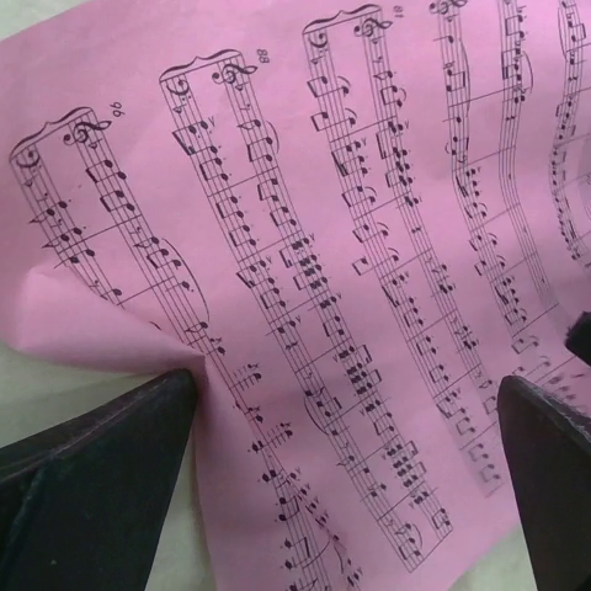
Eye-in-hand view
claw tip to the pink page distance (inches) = 2.3
